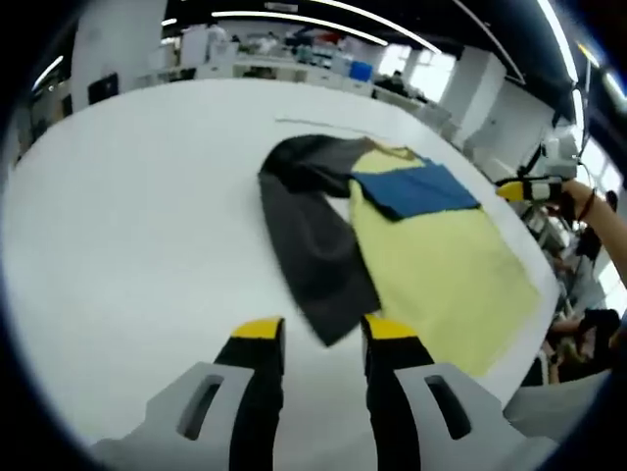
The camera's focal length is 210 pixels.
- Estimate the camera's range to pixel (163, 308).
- 10.9 cm
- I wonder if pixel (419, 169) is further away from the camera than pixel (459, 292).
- yes
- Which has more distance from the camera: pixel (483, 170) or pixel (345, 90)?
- pixel (483, 170)
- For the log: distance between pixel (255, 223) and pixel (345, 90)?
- 238.6 cm
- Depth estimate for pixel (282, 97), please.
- 53.2 cm
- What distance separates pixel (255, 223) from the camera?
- 18.5 cm
